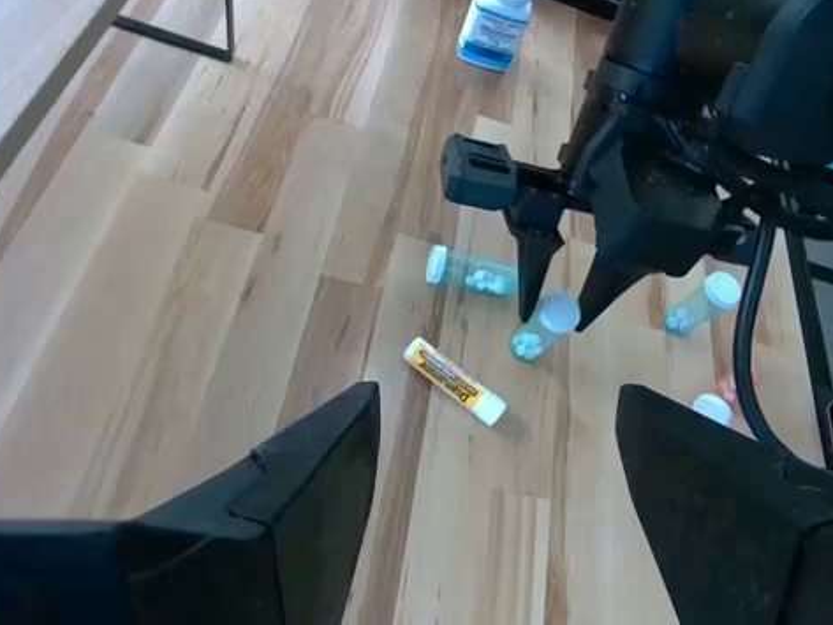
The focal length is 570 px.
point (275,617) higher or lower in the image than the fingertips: lower
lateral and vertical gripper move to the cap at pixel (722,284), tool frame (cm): 17.7 to the right / 6.4 down
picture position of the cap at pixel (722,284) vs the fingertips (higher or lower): higher
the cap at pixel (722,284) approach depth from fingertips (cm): 29.2
